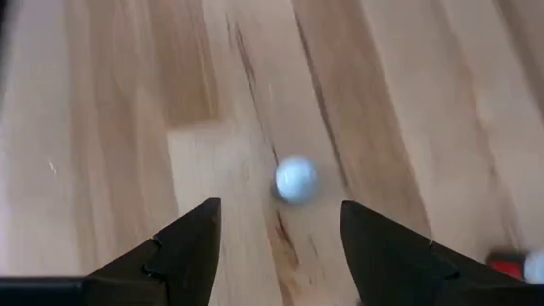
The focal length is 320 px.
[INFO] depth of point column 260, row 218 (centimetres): 16.8
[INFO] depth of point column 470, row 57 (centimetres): 20.2
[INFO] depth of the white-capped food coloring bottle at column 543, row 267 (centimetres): 14.4
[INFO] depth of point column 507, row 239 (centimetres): 17.7
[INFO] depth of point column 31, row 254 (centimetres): 15.4
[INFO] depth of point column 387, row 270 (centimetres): 7.5
